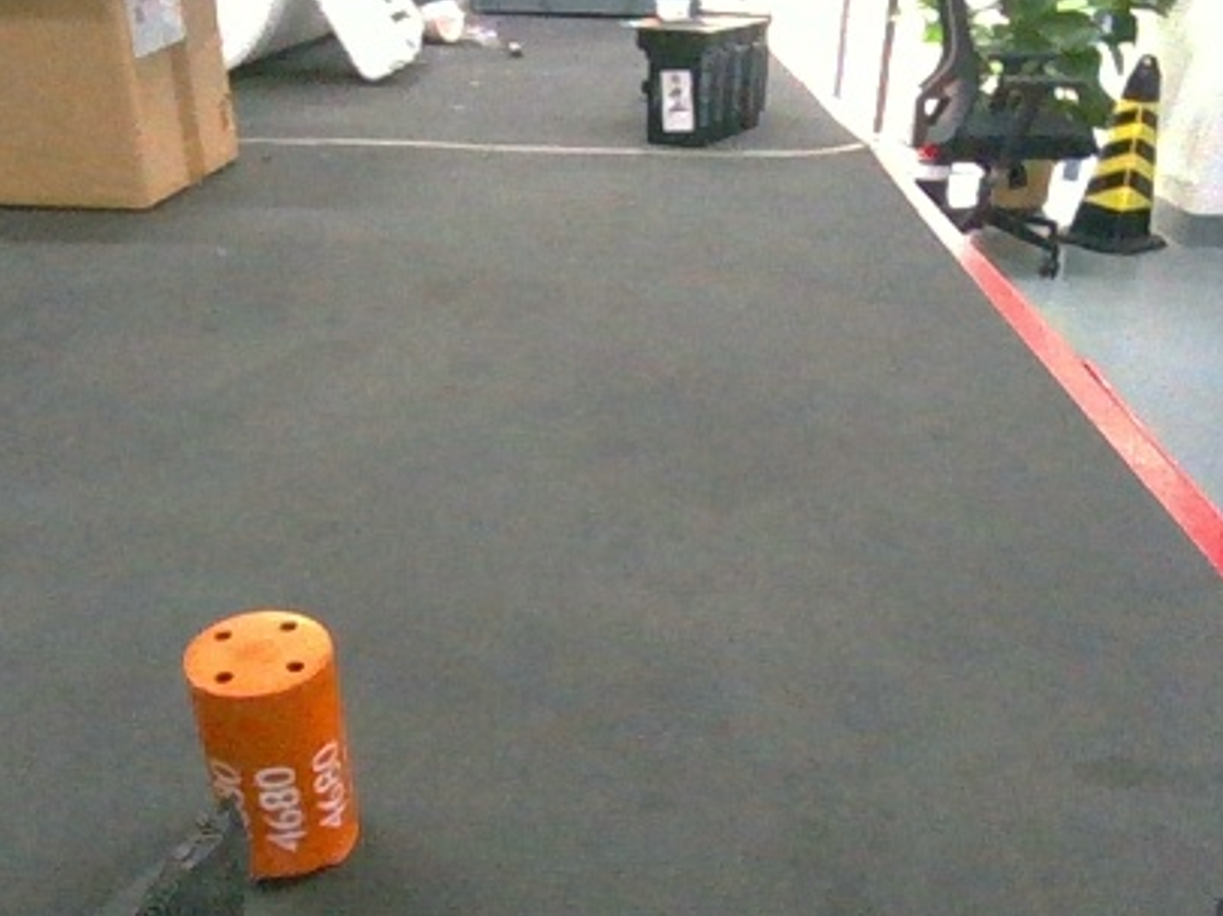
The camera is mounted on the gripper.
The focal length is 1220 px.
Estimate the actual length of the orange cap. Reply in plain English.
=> Approximately 8.7 centimetres.
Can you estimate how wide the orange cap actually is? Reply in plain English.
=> Best guess: 4.2 centimetres.
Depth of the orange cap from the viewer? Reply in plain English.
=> Roughly 36.4 centimetres from the viewpoint.
